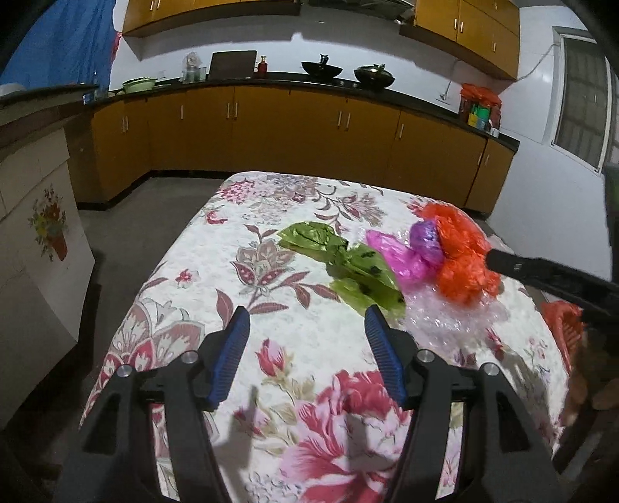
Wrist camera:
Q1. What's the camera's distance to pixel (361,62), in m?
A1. about 1.497 metres

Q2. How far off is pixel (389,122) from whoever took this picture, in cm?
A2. about 136.6 centimetres

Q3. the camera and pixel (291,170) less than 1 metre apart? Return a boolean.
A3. false

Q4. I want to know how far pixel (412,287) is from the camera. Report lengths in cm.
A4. about 23.0 centimetres

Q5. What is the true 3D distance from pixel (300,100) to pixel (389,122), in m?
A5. about 0.613 metres

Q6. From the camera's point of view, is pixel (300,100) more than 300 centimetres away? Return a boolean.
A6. false

